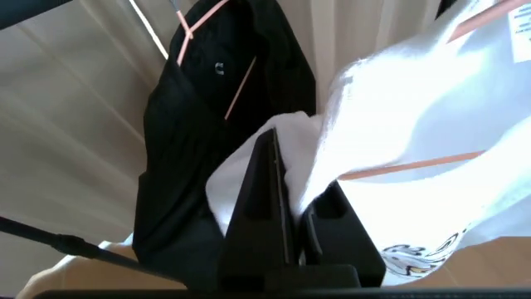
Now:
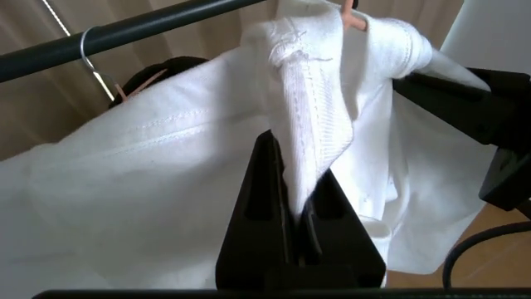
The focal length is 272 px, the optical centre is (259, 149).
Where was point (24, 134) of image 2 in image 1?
[89, 92]
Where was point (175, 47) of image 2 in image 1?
out of view
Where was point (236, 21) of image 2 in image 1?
out of view
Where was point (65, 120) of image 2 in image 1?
[124, 78]
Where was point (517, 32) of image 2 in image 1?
out of view
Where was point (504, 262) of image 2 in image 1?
out of view
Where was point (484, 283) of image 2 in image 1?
out of view
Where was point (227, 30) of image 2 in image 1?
out of view
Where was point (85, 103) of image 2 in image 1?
[142, 59]
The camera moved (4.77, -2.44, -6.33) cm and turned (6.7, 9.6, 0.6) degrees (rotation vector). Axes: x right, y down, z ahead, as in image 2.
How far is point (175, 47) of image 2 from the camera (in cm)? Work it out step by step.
In image 1: out of view, so can't triangulate
Depth by eye ≈ 69.5 cm
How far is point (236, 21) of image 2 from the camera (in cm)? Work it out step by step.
In image 1: out of view, so can't triangulate
Depth by eye ≈ 70.4 cm
